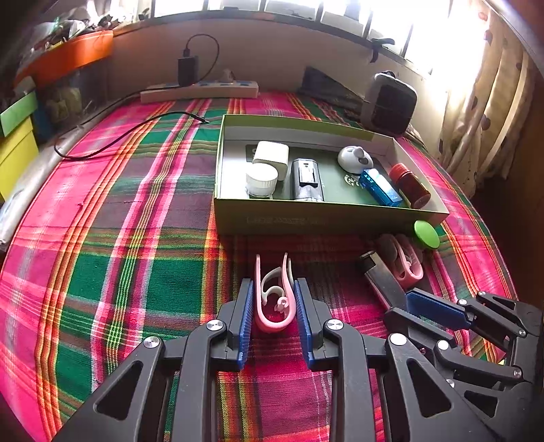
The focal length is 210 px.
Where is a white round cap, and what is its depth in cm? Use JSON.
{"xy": [262, 179], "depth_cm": 16.4}
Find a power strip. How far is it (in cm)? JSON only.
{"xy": [201, 91], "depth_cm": 33.8}
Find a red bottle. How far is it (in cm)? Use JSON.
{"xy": [410, 185], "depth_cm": 20.0}
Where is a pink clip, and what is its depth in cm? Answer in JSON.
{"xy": [274, 299], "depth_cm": 12.5}
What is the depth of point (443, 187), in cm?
28.9
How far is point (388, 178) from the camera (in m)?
0.24
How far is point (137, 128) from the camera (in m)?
0.24
